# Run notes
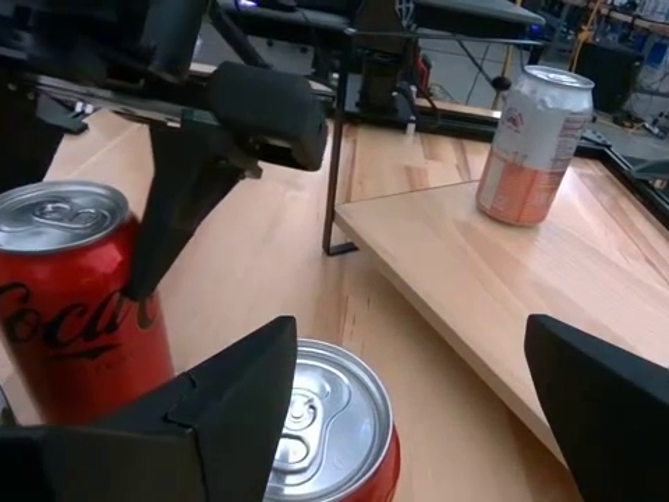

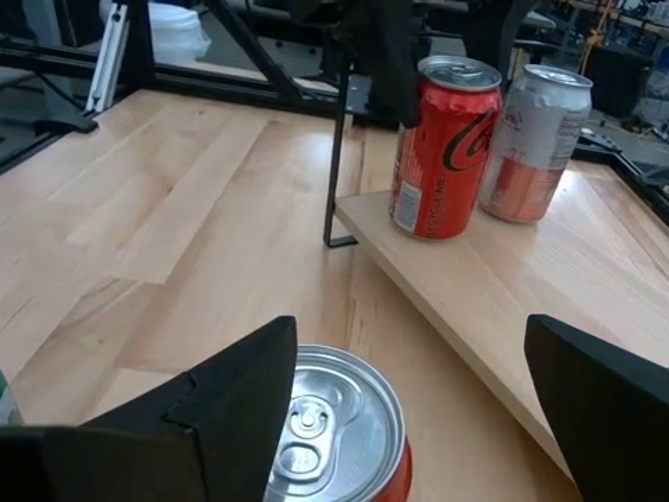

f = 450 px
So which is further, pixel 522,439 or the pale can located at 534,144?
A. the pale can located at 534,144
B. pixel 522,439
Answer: A
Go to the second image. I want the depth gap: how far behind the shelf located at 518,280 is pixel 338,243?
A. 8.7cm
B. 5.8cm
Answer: A
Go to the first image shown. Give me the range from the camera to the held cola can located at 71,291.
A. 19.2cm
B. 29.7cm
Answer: A
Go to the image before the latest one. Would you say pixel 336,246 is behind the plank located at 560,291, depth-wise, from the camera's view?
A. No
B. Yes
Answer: B
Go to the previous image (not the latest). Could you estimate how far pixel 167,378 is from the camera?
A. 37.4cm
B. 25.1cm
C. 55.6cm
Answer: B
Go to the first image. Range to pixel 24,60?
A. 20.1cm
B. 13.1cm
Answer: A
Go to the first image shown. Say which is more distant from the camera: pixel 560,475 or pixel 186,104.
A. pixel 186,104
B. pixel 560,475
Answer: B
